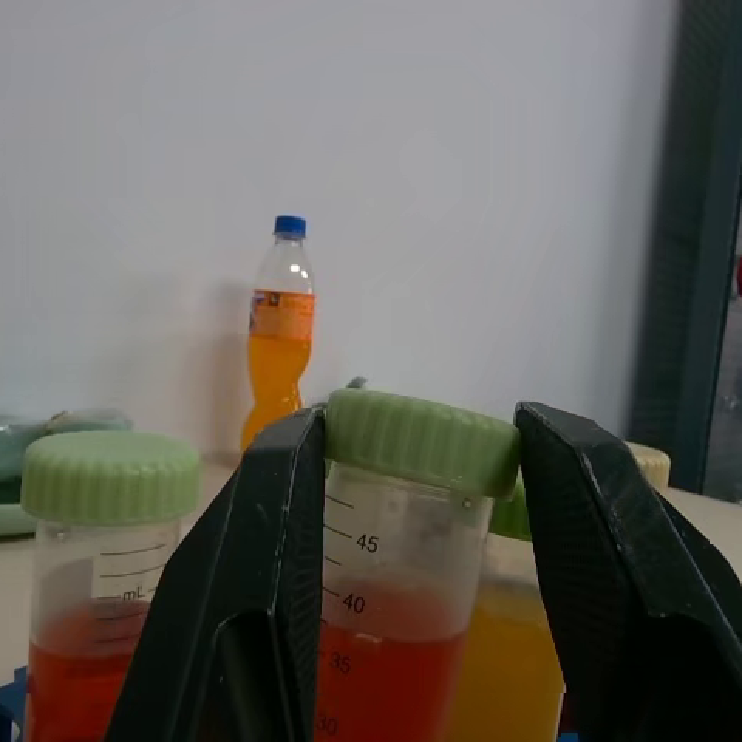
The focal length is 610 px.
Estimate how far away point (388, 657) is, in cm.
10.6
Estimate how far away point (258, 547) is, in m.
0.065
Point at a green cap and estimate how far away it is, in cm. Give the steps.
Pixel: (101, 478)
Edges: (23, 478), (198, 478)
Apparent span = 198 - 23 = 175 px
Real span ~ 3.2 cm
Depth = focal length * real span / apparent span = 610 * 3.2 / 175 = 11.2 cm
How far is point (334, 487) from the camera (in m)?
0.108
